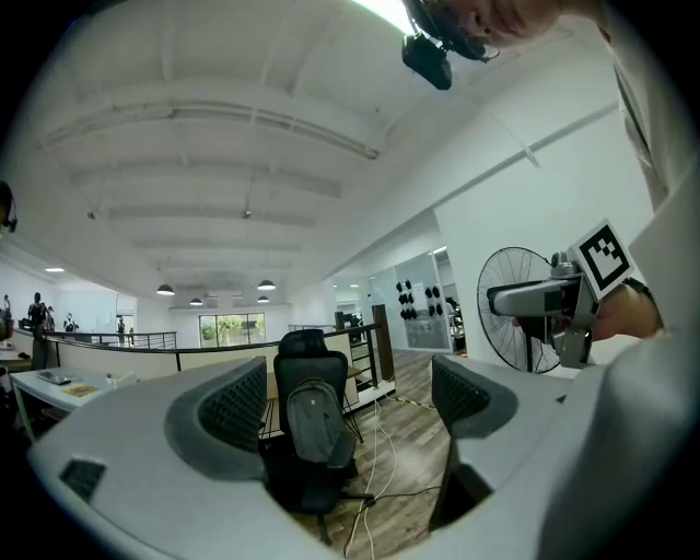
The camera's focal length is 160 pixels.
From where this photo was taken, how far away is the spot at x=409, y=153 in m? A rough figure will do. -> Approximately 1.7 m.
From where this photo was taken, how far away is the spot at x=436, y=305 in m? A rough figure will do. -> Approximately 3.6 m.
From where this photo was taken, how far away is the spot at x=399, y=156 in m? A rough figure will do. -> Approximately 1.9 m.
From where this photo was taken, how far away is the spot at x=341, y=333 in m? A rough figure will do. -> Approximately 1.9 m.
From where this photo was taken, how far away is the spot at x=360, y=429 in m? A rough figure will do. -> Approximately 1.4 m.
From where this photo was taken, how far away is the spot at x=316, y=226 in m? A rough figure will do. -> Approximately 4.2 m.
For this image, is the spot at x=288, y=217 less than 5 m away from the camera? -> Yes.
